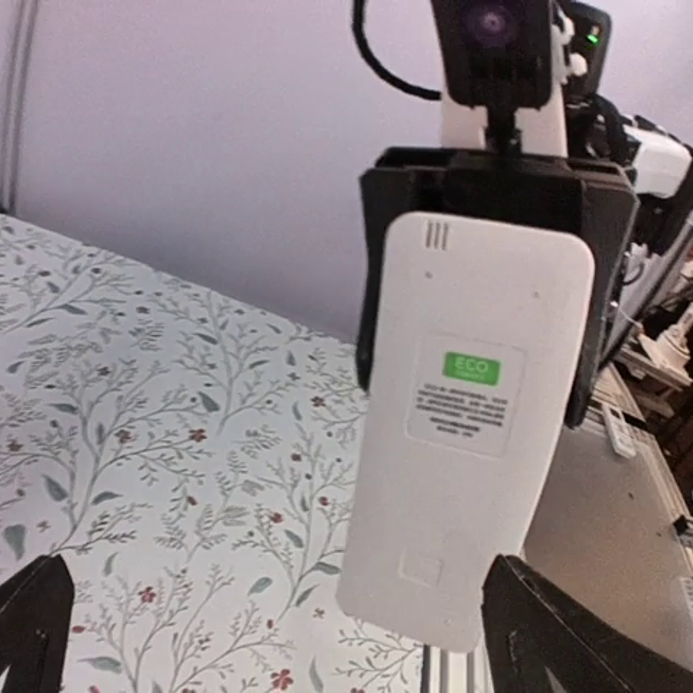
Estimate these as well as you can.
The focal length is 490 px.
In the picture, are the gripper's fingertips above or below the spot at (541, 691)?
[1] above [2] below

1

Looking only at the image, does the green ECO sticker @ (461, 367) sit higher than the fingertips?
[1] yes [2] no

1

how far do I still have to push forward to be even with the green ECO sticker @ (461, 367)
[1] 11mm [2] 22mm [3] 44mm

3

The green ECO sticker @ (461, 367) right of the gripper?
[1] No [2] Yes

2

